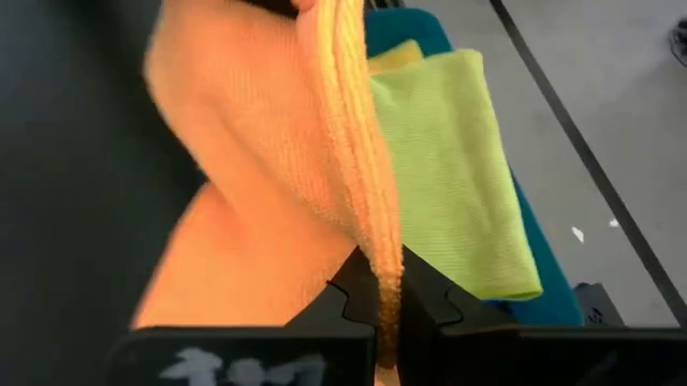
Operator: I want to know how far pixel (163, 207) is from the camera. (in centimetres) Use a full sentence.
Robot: Pixel (163, 207) has a depth from the camera of 23.5 cm.
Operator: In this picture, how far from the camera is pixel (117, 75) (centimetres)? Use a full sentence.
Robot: Seen from the camera, pixel (117, 75) lies at a depth of 26.5 cm.
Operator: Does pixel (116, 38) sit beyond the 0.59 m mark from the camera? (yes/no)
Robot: No
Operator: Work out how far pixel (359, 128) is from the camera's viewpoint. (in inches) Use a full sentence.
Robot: Pixel (359, 128) has a depth from the camera of 3.5 in.
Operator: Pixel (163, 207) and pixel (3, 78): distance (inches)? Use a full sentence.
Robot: The 3D distance between pixel (163, 207) and pixel (3, 78) comes to 6.1 in.
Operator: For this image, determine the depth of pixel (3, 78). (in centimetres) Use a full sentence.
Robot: Pixel (3, 78) has a depth from the camera of 24.9 cm.
